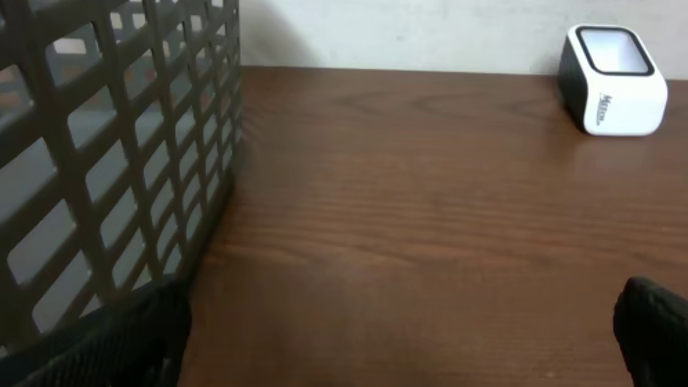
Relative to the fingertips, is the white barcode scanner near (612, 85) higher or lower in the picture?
The white barcode scanner near (612, 85) is higher in the picture.
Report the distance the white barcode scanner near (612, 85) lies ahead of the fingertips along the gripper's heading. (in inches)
Along the gripper's pointing direction, the white barcode scanner near (612, 85) lies ahead of the fingertips by 14.8 in.
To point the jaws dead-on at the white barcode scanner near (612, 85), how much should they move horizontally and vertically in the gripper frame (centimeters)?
In the gripper's own frame, pointing the fingers straight at the white barcode scanner near (612, 85) calls for a shift of 22.1 cm to the right and 7.8 cm down.
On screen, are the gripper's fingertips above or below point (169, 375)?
In the image, the gripper's fingertips are above point (169, 375).
